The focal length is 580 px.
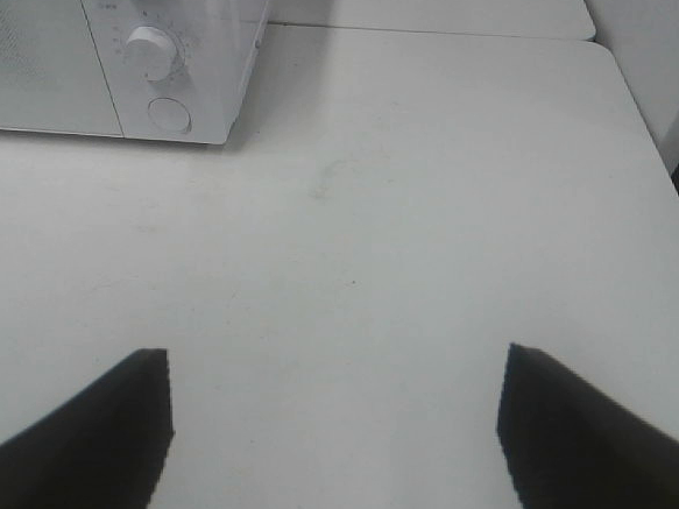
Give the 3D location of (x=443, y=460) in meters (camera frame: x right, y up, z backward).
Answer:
(0.064, -0.126, -0.363)

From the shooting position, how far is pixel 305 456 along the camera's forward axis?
36.2 centimetres

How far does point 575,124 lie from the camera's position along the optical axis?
1.931 feet

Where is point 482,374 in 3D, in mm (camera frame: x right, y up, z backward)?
(98, -82, -401)

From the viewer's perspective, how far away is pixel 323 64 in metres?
0.644

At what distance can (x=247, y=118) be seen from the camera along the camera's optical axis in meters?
0.577

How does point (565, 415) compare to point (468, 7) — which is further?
point (468, 7)

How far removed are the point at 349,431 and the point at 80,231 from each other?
27.4 centimetres

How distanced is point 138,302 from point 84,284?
0.046 meters

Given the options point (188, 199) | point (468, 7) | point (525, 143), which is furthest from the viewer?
point (468, 7)

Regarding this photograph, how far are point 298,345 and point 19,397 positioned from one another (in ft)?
0.603

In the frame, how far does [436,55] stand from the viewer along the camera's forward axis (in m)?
0.665

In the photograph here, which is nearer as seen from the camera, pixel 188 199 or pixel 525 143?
pixel 188 199

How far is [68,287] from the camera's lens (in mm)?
439

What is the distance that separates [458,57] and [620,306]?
35.2 cm

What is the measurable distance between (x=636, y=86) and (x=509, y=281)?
1.057 ft

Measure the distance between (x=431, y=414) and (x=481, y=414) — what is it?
33 millimetres

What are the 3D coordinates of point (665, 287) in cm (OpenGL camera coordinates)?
(25.2, -2.5, -45.7)

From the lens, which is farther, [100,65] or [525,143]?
[525,143]

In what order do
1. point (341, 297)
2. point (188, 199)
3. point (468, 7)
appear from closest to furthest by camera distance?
1. point (341, 297)
2. point (188, 199)
3. point (468, 7)

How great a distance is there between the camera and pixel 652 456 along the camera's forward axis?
7.9 cm

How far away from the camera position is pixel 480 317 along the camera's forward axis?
1.415ft

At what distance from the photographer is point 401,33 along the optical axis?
694mm
